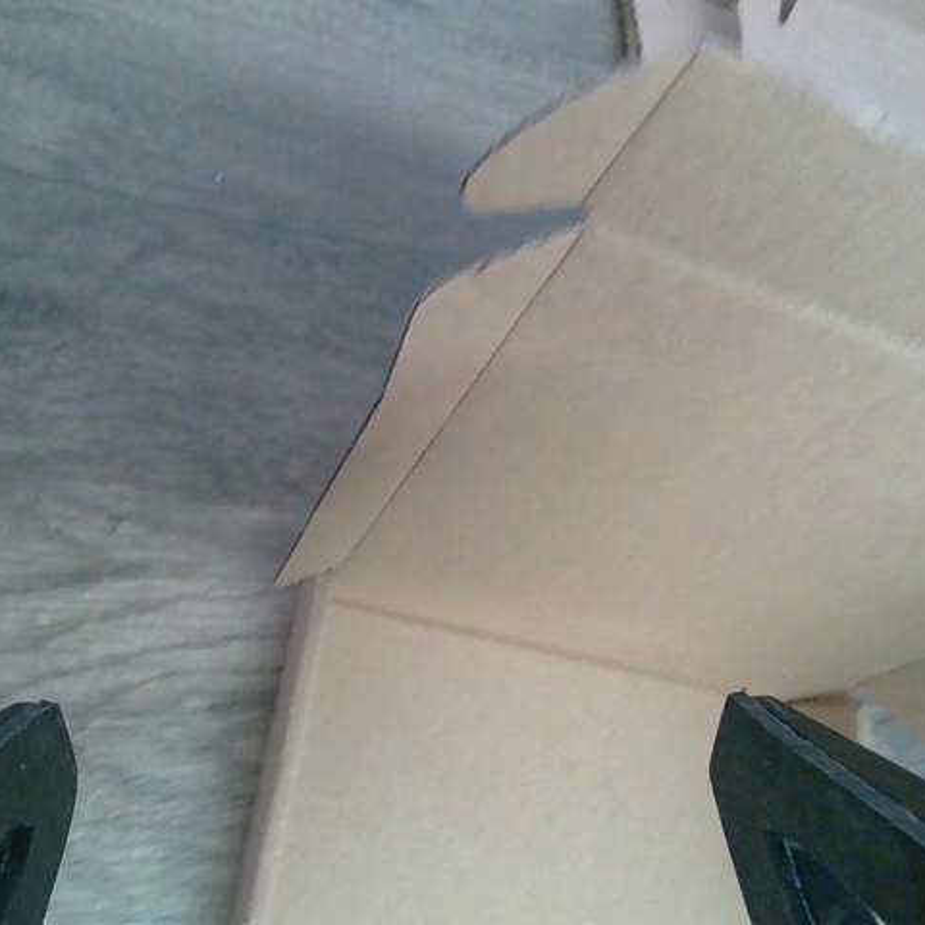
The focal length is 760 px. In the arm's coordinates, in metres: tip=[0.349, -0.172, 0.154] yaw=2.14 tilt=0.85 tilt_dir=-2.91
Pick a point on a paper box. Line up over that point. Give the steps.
Paper box: at (511, 669)
Going straight down, the gripper lands at: (220, 748)
Error right in the picture ≈ 0.097 m
Error up in the picture ≈ 0.026 m
Picture right, in the arm's axes = (cos(yaw), sin(yaw)) = (cos(2.14), sin(2.14)) = (-0.539, 0.842)
Picture up, in the arm's axes = (-sin(yaw), cos(yaw)) = (-0.842, -0.539)
Move = error right · picture right + error up · picture up = 0.097 · (-0.539, 0.842) + 0.026 · (-0.842, -0.539) = (-0.074, 0.068) m
Target = tip + move = (0.349, -0.172) + (-0.074, 0.068) = (0.275, -0.104) m
Length of the move = √((-0.074)² + 0.068²) = 0.100 m
Lined up before moving (within 0.02 m)? 0.100 ≥ 0.02, so no
